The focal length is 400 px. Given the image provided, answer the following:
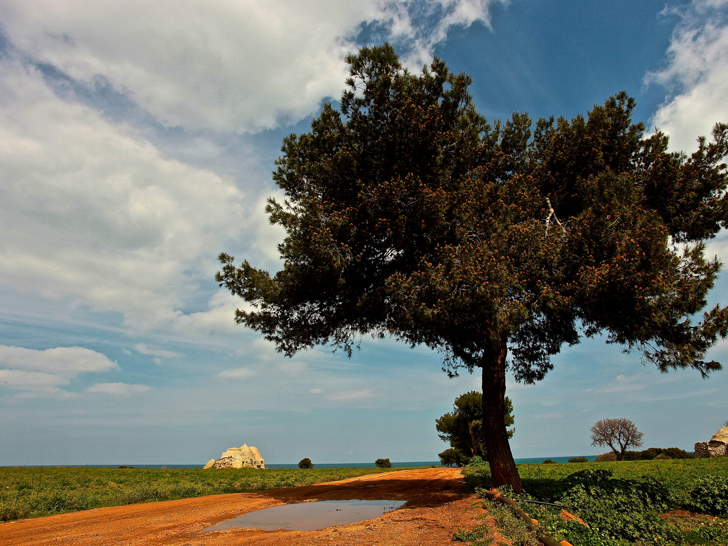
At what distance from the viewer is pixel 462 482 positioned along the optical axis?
56.8 feet

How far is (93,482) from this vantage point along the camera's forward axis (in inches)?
724

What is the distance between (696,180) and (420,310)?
32.1ft

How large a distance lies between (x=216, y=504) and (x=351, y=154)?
11.8 metres

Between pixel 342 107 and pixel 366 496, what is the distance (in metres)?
13.3

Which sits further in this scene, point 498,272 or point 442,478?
point 442,478

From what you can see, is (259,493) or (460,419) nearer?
(259,493)

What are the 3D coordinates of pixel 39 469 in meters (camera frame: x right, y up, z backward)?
(-18.73, -11.38, -23.80)

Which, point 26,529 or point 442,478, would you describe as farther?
point 442,478

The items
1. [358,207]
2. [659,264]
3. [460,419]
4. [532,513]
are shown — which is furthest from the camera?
[460,419]

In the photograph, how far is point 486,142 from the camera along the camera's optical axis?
43.9 ft

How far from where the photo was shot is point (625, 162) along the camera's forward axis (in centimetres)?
1266

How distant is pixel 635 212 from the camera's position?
33.3ft

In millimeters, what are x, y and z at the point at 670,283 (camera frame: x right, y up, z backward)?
(7213, -250, -9101)

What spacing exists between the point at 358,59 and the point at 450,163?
13.6ft

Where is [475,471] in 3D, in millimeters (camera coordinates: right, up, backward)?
(5604, -9933, -19777)

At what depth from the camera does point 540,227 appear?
35.0 feet

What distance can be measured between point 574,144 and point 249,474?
2575cm

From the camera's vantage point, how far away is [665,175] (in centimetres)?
1191

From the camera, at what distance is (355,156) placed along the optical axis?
1262cm

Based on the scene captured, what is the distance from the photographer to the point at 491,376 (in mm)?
12151

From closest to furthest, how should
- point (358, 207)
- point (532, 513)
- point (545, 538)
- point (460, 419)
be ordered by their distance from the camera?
point (545, 538), point (532, 513), point (358, 207), point (460, 419)

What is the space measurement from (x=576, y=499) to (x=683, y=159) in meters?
10.4
